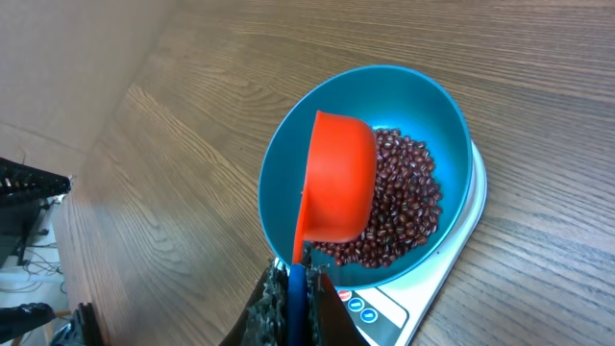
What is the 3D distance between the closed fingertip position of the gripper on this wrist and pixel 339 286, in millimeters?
115

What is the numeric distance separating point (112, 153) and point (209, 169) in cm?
39.6

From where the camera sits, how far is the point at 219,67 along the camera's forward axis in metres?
0.583

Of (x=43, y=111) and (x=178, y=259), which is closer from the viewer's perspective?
(x=178, y=259)

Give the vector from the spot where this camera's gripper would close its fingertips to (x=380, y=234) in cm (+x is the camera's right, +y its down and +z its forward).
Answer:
(5.9, 1.5, 15.1)

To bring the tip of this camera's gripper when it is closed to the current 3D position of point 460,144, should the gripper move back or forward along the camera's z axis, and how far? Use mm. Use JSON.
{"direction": "forward", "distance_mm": 106}

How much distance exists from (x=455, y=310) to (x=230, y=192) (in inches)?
12.39

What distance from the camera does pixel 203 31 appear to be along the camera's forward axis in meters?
0.677

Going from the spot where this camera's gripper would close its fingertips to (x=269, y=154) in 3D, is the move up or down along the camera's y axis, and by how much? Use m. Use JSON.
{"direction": "up", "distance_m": 0.050}

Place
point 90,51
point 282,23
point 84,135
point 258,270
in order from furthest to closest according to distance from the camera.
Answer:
point 84,135 > point 90,51 > point 282,23 > point 258,270

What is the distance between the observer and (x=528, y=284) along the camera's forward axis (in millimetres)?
225

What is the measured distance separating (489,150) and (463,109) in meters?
0.049

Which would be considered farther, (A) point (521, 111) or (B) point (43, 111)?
(B) point (43, 111)

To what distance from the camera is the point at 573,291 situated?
0.693ft

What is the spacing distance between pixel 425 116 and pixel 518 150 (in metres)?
0.087

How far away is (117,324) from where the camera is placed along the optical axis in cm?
50.0

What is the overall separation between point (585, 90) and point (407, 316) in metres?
0.228

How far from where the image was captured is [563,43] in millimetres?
265

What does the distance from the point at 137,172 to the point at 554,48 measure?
2.212ft

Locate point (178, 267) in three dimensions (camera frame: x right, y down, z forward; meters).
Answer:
(-0.187, 0.142, 0.459)

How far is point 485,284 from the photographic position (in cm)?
24.0

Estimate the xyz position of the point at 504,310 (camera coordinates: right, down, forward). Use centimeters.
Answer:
(14.8, 10.3, 22.8)

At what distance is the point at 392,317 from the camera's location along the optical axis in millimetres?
251

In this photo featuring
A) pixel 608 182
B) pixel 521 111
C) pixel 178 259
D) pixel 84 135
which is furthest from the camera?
pixel 84 135

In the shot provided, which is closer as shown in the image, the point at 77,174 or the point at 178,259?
the point at 178,259

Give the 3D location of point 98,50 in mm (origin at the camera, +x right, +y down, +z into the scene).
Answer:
(-499, -293, 747)

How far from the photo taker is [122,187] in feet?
2.127
